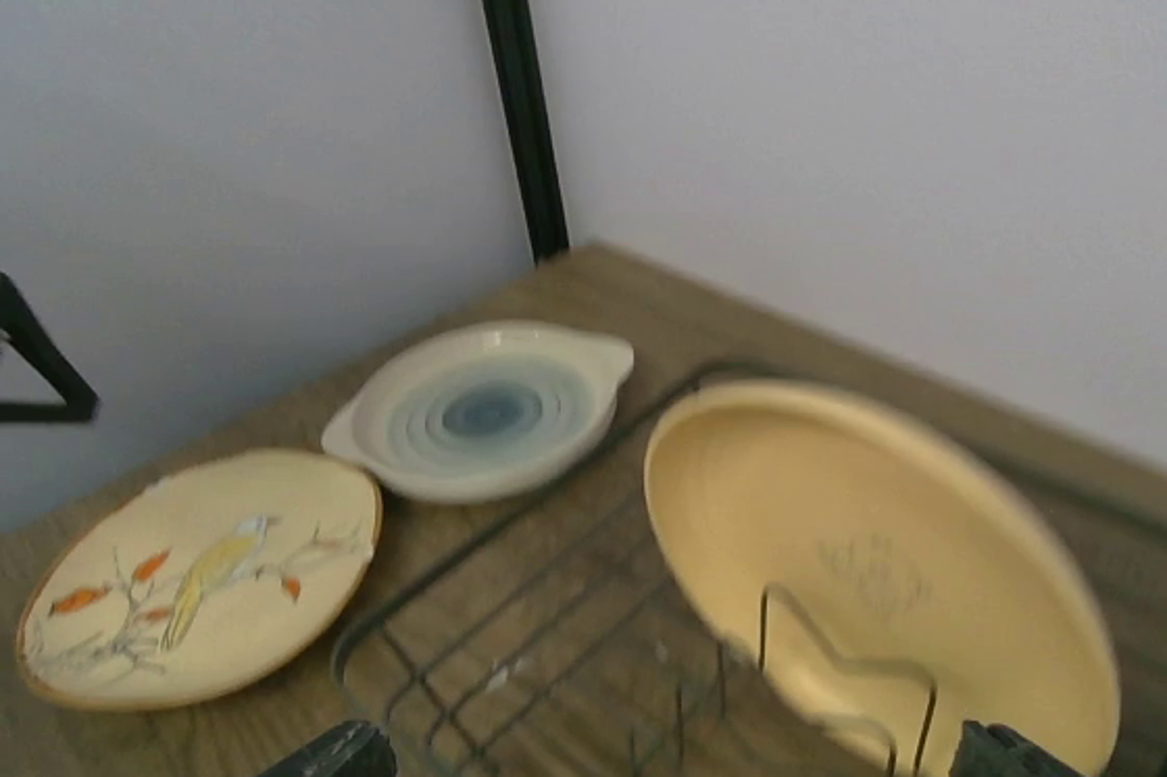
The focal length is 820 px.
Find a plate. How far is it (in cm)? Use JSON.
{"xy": [909, 571], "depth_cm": 30.6}
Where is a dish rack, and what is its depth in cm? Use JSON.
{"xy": [636, 769], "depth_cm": 38.0}
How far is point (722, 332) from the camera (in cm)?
65.9
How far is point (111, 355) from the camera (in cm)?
60.7
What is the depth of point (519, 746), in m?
0.394
